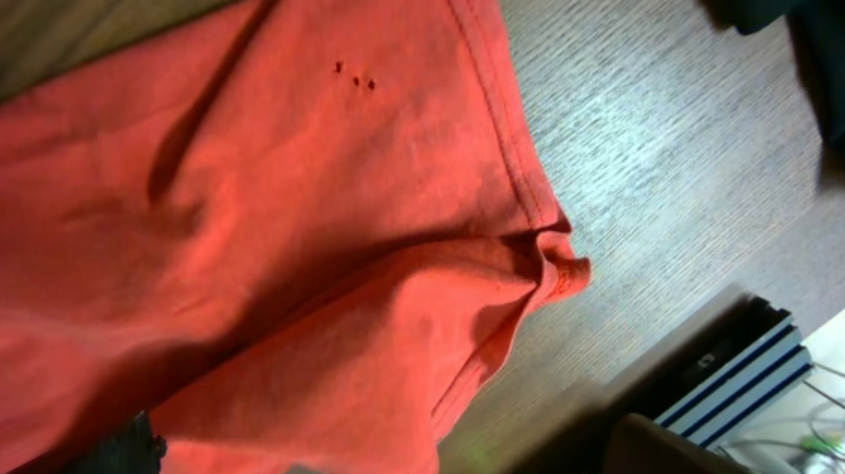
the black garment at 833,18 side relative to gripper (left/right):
right
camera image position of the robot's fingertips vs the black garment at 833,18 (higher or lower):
lower
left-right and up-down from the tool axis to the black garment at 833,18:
right: 200 millimeters, up: 79 millimeters
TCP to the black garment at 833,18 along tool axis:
170 millimeters
